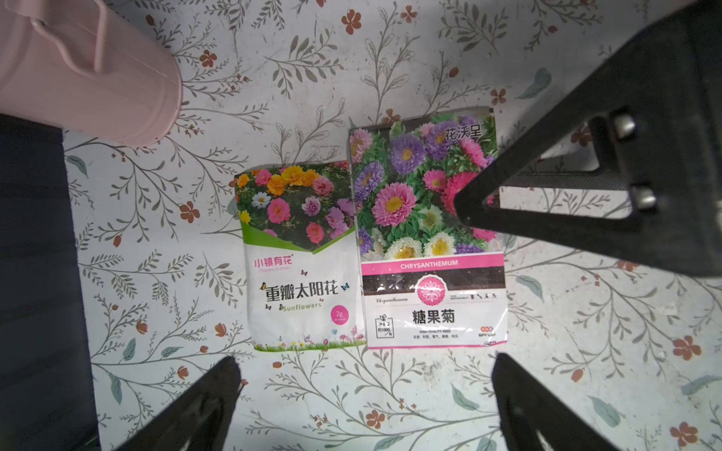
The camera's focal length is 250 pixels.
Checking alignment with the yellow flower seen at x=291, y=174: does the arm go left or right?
Left
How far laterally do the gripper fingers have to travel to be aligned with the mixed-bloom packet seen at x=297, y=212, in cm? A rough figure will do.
5 cm left
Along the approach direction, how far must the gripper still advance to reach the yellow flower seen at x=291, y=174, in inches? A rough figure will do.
6 in
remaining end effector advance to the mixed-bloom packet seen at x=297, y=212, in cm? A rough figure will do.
13 cm
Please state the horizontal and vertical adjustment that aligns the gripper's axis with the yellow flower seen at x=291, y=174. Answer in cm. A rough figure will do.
6 cm left / 3 cm up
